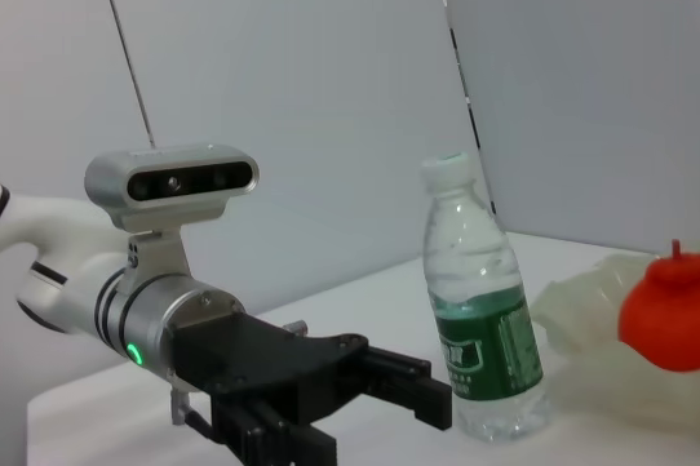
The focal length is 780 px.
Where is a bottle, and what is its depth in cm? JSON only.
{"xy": [477, 311], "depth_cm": 48.5}
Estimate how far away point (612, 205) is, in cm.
83.2
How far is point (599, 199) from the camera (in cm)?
85.0
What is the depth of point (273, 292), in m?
0.945
